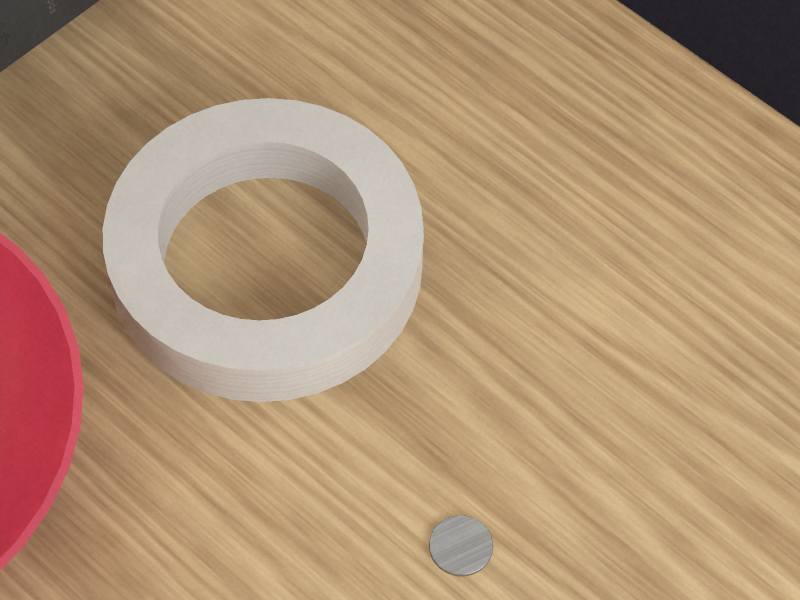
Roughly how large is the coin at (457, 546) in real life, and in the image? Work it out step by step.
Physical size ~ 2.2 cm
Opposite edges: (429, 546), (492, 546)
Size in pixels = 492 - 429 = 63 px
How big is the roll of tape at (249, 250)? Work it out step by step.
Physical size ~ 11.4 cm
Opposite edges: (103, 250), (422, 250)
Size in pixels = 422 - 103 = 319 px
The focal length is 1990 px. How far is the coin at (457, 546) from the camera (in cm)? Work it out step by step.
Depth = focal length * physical size / size in pixels = 1990 * 2.2 / 63 = 69.5 cm
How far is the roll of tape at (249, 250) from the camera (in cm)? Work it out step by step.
Depth = focal length * physical size / size in pixels = 1990 * 11.4 / 319 = 71.1 cm
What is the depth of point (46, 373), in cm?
68.6
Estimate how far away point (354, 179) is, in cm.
73.0
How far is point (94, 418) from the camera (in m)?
0.707
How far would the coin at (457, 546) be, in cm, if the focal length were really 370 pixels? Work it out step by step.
Depth = focal length * physical size / size in pixels = 370 * 2.2 / 63 = 12.9 cm
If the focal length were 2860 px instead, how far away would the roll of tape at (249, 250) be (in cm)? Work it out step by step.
Depth = focal length * physical size / size in pixels = 2860 * 11.4 / 319 = 102.2 cm
